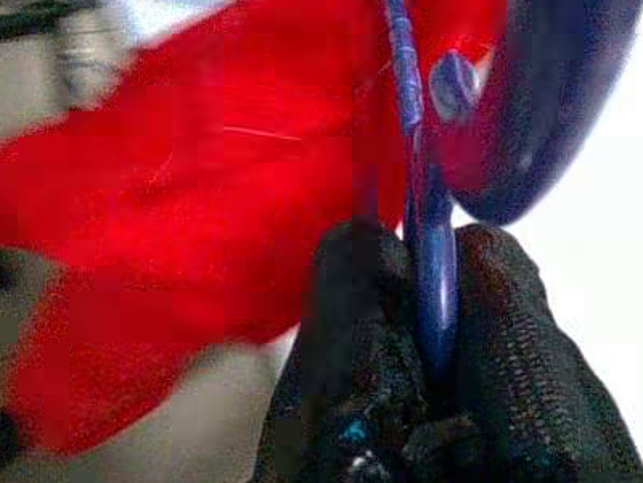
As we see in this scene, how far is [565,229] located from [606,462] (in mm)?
260

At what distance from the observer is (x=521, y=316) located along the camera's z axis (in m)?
0.067

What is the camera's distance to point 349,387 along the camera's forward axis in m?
0.061

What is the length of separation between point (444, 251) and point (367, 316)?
0.013 metres

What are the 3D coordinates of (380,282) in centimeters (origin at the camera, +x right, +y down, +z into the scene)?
(0.7, 0.5, 7.3)

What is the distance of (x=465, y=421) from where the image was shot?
0.205ft

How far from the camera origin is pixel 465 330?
7.0cm

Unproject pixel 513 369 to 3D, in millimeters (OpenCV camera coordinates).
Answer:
(19, 12, 62)

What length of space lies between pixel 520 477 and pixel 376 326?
2.0cm

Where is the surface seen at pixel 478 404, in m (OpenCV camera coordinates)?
(0.015, 0.016, 0.063)

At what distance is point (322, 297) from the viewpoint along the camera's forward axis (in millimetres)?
74

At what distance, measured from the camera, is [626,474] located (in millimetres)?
57

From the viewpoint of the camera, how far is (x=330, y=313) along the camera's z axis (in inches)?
2.80

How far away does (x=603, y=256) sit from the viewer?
298mm

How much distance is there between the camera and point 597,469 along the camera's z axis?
0.055 m
